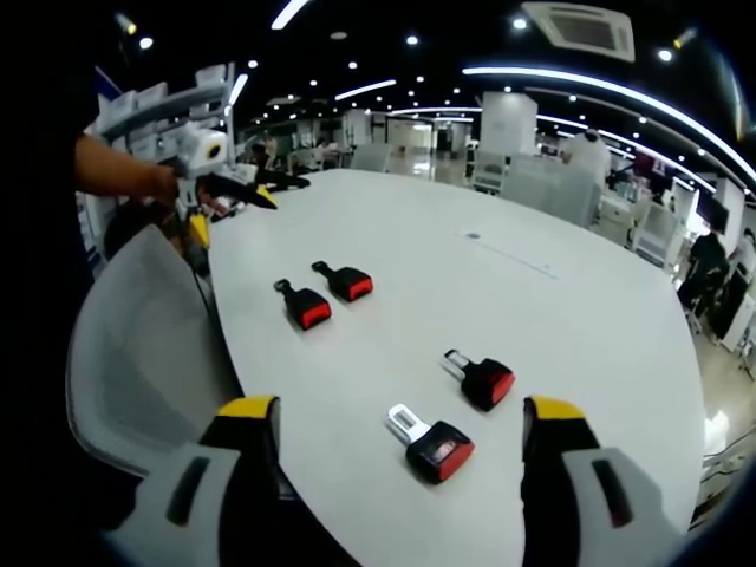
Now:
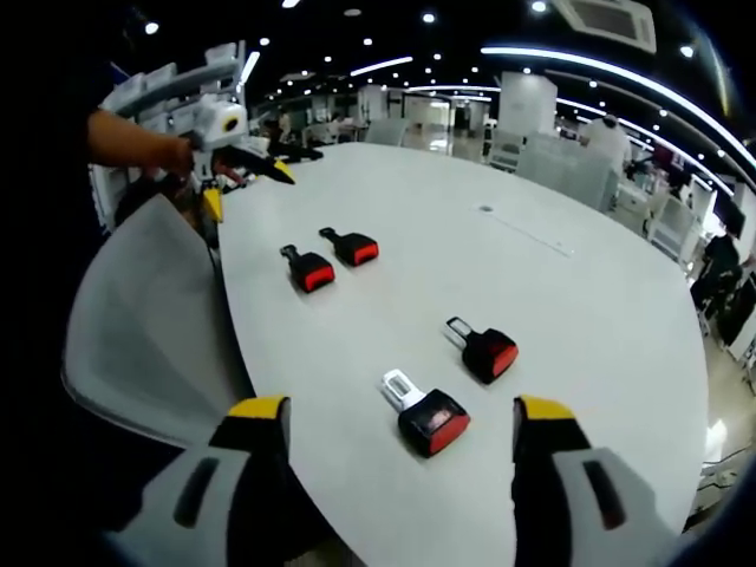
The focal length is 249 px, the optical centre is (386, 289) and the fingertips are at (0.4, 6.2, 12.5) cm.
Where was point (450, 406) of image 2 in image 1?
[455, 436]
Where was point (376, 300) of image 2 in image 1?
[373, 336]
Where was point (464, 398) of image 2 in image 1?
[467, 427]
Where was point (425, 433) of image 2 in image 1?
[433, 462]
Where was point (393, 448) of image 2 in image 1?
[403, 478]
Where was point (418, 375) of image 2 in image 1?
[421, 408]
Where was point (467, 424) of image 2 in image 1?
[471, 451]
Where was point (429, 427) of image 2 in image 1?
[436, 457]
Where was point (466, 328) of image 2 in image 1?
[463, 360]
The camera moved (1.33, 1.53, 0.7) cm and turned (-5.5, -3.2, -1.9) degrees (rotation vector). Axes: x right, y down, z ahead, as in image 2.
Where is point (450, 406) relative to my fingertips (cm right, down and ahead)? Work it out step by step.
Match in image 1: (455, 436)
Lens distortion: too large to triangulate
Depth by eye ~ 18.4 cm
Right of the camera ~ 5.3 cm
Down from the camera ~ 9.7 cm
From the fingertips = (right, down, depth) - fingertips = (5.3, 9.7, 18.4) - (0.4, 6.2, 12.5) = (4.9, 3.5, 5.9) cm
If I closed now, would that point be between the fingertips? no
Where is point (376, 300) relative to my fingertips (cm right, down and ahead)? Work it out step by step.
Match in image 1: (373, 336)
Lens distortion: small
With the camera's turn undone = (373, 336) rotated by (5.5, 3.2, 1.9) degrees = (386, 311)
Parallax in y = 311 - 300 = 11 px
Pixels from centre = 311 - 289 = 22 px
Depth = (focal length * move down - pixels from centre * move ahead) / parallax = (249 * 1.53 - 22 * 0.7) / 11 = (380.97 - 15.4) / 11 = 365.57 / 11 = 33.2 cm
Right of the camera = (x - centre x) * depth / focal length = (376 - 386) * 33.2 / 249 = -1.3 cm
Down from the camera = (y - centre y) * depth / focal length = (300 - 289) * 33.2 / 249 = 1.5 cm
From the fingertips = (right, down, depth) - fingertips = (-1.3, 1.5, 33.2) - (0.4, 6.2, 12.5) = (-1.7, -4.7, 20.7) cm
If I closed now, would that point be between the fingertips? no
